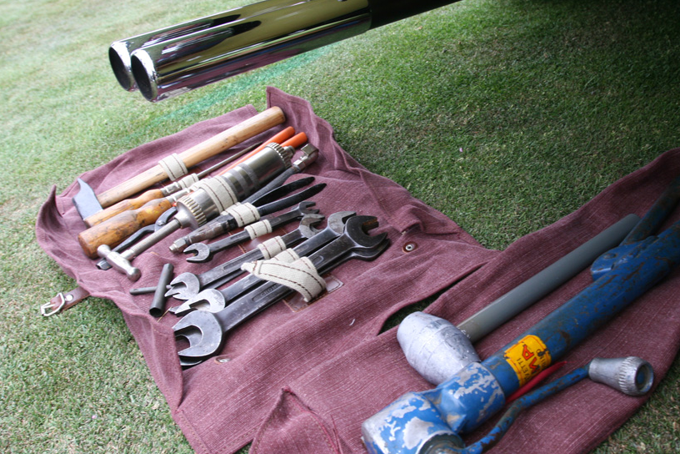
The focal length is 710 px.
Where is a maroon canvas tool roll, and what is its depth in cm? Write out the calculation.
Position in the image: (282, 328)
Edges: (92, 294), (494, 253)
Apparent size = sqrt((494 - 92)^2 + (294 - 253)^2) = 404 px
Physical size: about 48.0 cm
Depth = focal length * physical size / apparent size = 710 * 48.0 / 404 = 84.4 cm
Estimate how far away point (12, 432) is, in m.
0.77
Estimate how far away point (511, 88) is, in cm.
118.2
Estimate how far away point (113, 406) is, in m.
0.78
